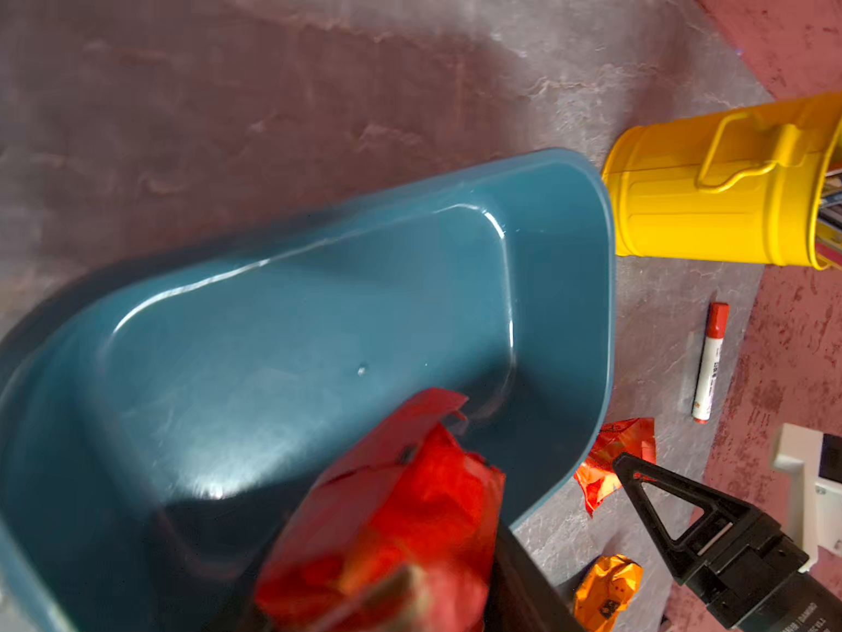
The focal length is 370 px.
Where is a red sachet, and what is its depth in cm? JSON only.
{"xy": [373, 580], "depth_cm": 6.1}
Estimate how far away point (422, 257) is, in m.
0.201
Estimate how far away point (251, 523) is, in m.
0.180
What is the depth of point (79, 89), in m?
0.122
